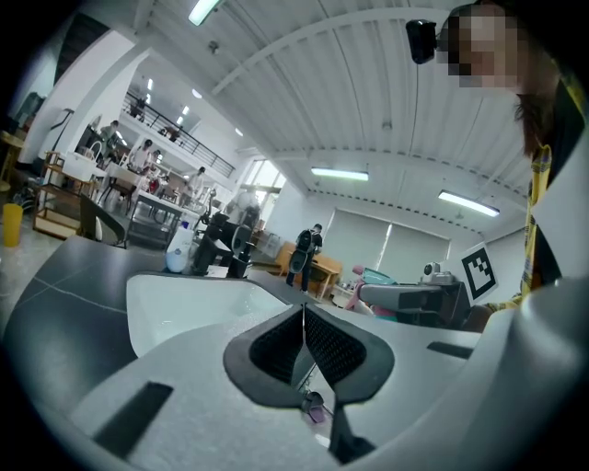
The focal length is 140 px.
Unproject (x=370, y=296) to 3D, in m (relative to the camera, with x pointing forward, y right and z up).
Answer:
(0.168, 0.099, -0.085)

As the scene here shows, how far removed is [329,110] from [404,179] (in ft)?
6.349

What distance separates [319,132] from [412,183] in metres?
2.079

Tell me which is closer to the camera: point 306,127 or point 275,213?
point 306,127

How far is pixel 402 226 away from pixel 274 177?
4.813 m

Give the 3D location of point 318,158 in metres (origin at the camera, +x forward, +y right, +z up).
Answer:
(2.574, 0.427, 1.533)

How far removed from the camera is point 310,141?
2.433 metres

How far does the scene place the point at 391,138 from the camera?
159.7 cm

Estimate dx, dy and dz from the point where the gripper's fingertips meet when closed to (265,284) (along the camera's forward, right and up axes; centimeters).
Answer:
(48.3, -15.1, -17.0)

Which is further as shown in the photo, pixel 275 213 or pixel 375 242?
pixel 275 213

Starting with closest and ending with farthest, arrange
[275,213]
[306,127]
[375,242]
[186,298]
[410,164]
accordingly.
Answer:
[186,298] → [410,164] → [306,127] → [375,242] → [275,213]

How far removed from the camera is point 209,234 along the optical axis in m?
0.401

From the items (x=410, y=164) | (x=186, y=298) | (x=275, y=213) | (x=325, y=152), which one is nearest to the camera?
(x=186, y=298)

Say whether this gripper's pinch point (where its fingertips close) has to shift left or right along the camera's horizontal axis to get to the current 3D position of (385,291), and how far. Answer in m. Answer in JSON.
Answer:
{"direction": "right", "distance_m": 0.107}

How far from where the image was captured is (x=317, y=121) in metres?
1.908

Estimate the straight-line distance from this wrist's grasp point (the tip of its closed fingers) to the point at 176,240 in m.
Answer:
0.383

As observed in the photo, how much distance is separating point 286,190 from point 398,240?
4033 millimetres

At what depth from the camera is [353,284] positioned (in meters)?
3.378

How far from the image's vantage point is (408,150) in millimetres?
1620

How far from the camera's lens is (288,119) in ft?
6.711

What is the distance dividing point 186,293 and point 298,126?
9.298 ft

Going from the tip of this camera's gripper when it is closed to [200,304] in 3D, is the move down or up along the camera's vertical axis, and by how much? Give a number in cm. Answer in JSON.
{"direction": "down", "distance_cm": 12.0}

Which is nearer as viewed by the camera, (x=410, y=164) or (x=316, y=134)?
(x=410, y=164)

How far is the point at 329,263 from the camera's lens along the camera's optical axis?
3766 mm

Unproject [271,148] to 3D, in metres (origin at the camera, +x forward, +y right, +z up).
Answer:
(2.974, -0.609, 2.057)

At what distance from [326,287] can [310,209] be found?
2.523 m

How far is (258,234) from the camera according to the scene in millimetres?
4608
